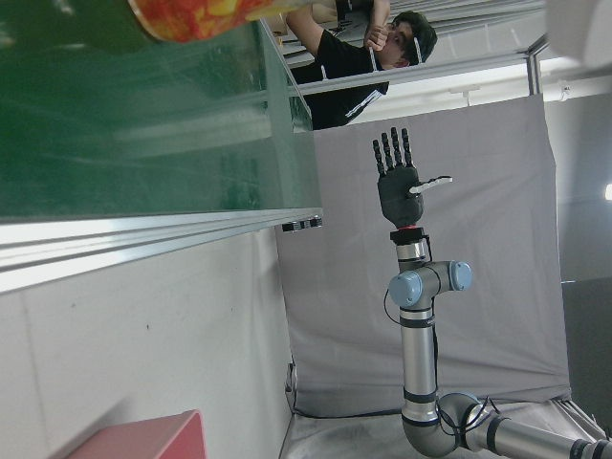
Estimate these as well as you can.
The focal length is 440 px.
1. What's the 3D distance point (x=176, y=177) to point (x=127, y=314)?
14.8 inches
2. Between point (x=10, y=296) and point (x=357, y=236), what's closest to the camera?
point (x=10, y=296)
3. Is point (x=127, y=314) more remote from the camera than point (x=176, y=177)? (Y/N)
Y
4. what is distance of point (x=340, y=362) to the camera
62.1 inches
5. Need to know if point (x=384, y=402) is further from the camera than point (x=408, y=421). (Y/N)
Y
